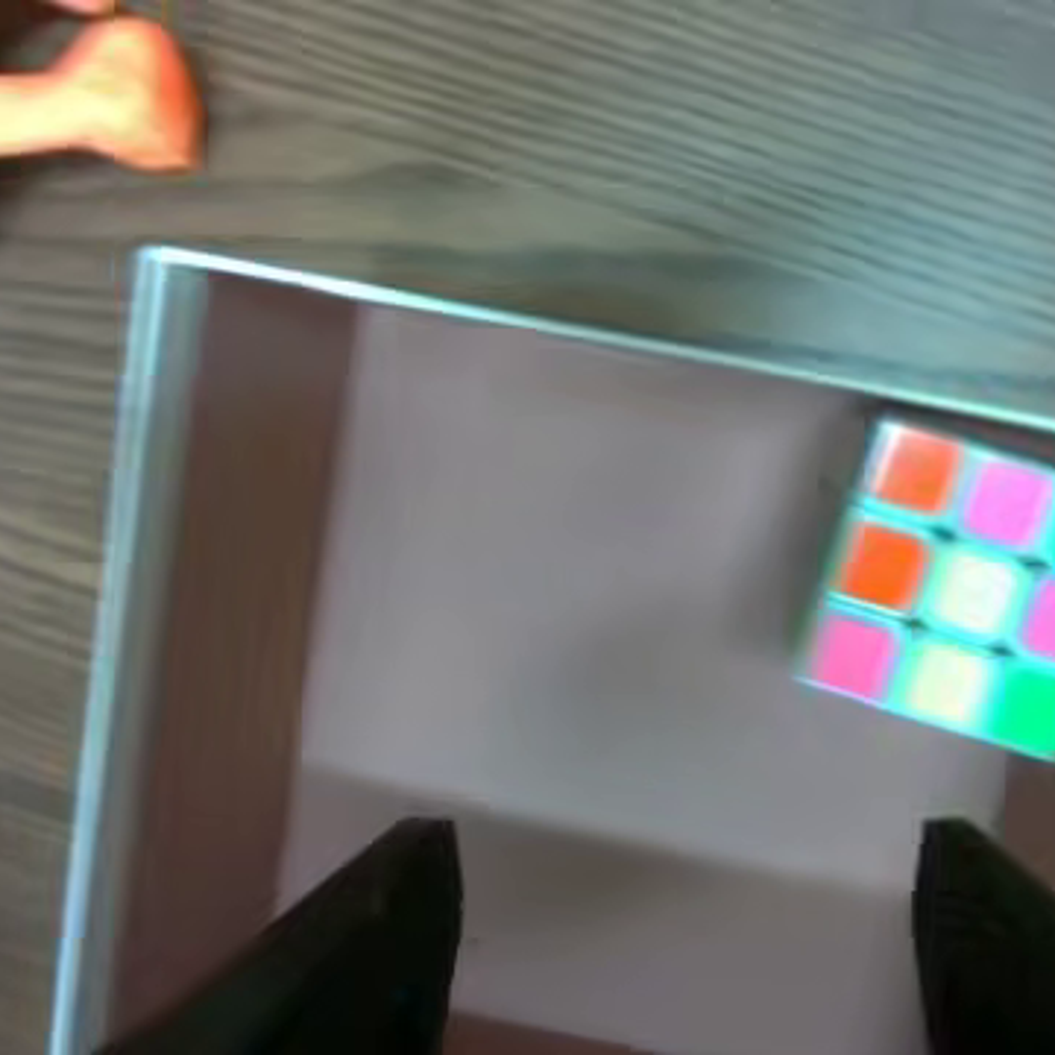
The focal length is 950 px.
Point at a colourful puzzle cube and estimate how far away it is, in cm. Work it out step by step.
Location: (991, 546)
Edge pixels: (933, 725), (1022, 458)
Span in the image = √((1022 - 933)² + (725 - 458)²) = 281 px
Real span ≈ 5.6 cm
Depth = focal length × real span / span in the image = 950 × 5.6 / 281 = 18.9 cm
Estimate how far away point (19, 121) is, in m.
0.207
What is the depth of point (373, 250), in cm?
24.1
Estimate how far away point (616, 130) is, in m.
0.235
